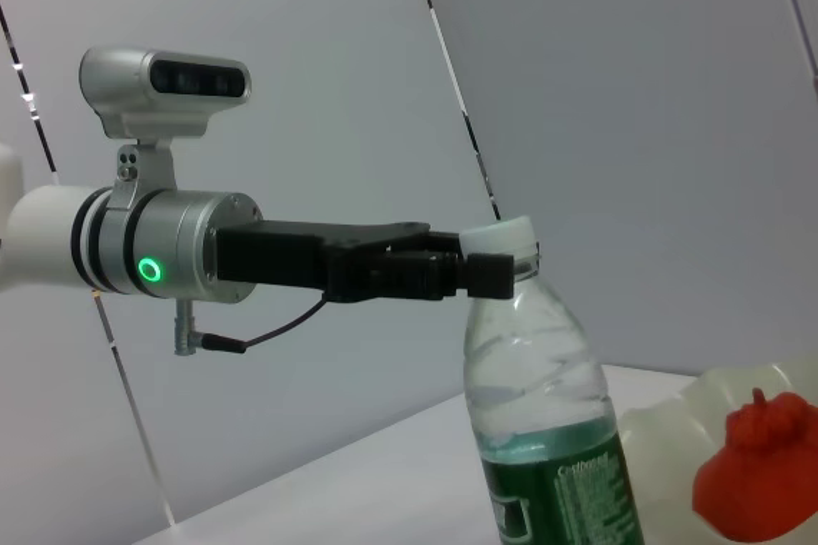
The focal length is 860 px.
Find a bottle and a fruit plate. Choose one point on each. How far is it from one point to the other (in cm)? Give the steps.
Bottle: at (536, 388), depth: about 36.0 cm
Fruit plate: at (672, 437), depth: about 51.9 cm
Offset in the image plane: about 12.7 cm
Depth offset = 51.9 - 36.0 = 15.9 cm
Distance = sqrt(offset in the image plane^2 + depth offset^2) = sqrt(12.7^2 + 15.9^2) = 20.3 cm
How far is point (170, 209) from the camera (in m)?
0.431
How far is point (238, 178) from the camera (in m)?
0.838
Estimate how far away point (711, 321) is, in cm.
69.0
